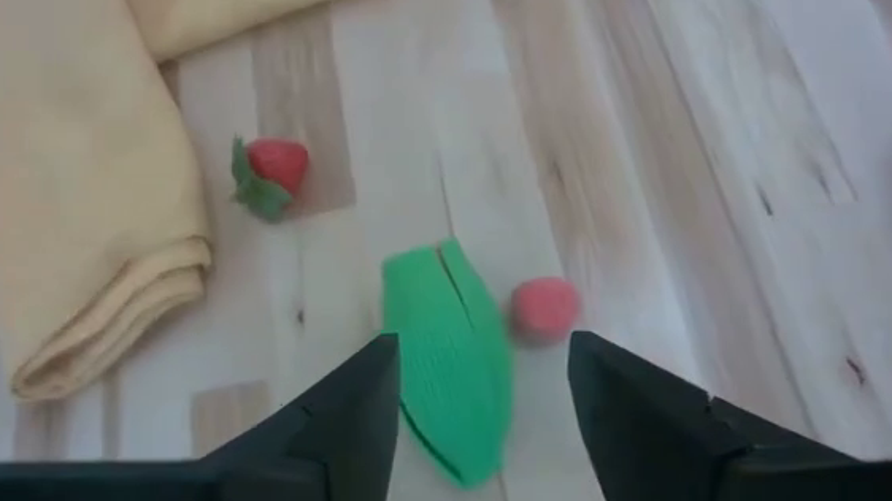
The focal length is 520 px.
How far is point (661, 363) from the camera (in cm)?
21.3
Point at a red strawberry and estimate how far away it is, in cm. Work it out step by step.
Pixel: (278, 156)
Edge pixels: (249, 144), (304, 174)
Span in pixels = √((304 − 249)² + (174 − 144)²) = 63 px
Physical span ≈ 2.7 cm
Distance = focal length × physical span ÷ span in pixels = 520 × 2.7 ÷ 63 = 22.3 cm
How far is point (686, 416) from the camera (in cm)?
6.8
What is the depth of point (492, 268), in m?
0.23
